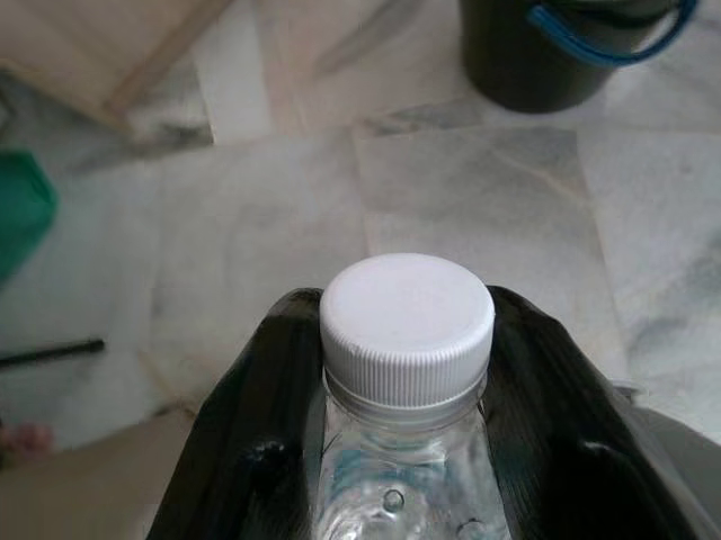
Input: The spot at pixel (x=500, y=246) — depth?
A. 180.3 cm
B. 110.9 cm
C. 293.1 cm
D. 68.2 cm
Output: D
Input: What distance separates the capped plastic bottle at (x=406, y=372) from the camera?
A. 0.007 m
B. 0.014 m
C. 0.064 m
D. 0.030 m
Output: C
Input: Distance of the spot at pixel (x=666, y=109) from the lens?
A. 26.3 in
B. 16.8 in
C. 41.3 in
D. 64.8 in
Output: A
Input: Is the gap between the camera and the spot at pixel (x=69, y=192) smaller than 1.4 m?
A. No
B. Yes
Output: B
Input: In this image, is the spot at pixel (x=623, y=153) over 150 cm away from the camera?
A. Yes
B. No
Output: B
